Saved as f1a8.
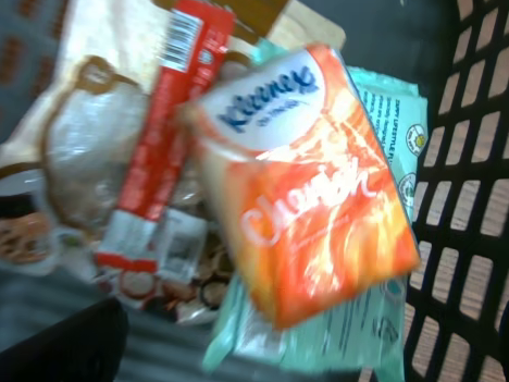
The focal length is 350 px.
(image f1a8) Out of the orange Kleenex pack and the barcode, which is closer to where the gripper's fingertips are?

The orange Kleenex pack

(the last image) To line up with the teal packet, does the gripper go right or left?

Right

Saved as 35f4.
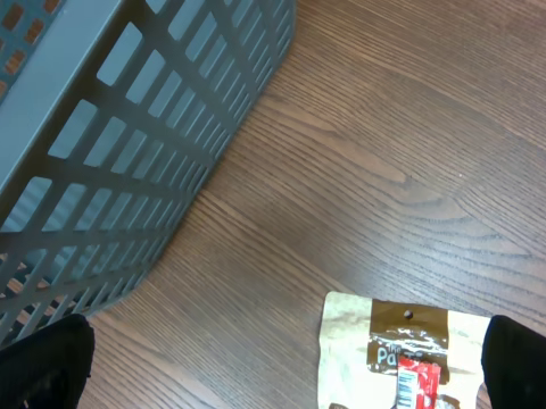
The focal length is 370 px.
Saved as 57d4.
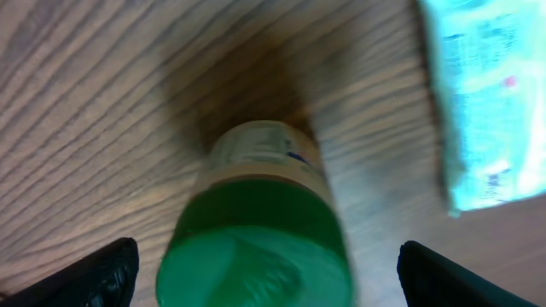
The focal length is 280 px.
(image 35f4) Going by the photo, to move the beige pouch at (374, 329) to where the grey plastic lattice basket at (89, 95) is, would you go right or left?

Left

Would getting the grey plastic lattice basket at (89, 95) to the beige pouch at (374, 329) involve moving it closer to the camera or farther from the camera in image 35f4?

Farther

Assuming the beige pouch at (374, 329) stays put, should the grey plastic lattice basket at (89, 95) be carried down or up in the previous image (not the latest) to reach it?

Down

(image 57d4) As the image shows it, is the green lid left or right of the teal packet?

Left

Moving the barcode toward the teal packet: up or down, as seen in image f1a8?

Down

